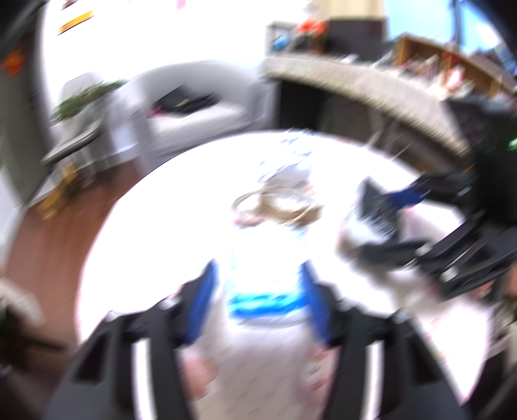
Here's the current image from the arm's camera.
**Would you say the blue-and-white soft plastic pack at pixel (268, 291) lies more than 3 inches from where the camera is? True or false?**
true

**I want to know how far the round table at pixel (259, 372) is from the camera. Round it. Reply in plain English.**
From where the picture was taken, the round table at pixel (259, 372) is about 4 inches away.

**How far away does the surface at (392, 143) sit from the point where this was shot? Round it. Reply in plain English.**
From where the picture was taken, the surface at (392, 143) is about 35 inches away.

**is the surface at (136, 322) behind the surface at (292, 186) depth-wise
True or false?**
false

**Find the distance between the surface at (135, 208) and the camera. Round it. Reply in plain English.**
The surface at (135, 208) appears at a camera distance of 8 inches.

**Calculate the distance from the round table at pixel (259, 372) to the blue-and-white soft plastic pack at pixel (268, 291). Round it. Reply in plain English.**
The estimated distance from the blue-and-white soft plastic pack at pixel (268, 291) to the round table at pixel (259, 372) is 2 inches.

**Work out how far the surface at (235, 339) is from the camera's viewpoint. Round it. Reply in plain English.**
The surface at (235, 339) has a depth from the camera of 4 inches.

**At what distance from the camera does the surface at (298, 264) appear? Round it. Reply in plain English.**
Seen from the camera, the surface at (298, 264) lies at a depth of 5 inches.

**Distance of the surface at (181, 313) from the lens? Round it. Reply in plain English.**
Measured from the camera, the surface at (181, 313) is 3 inches away.

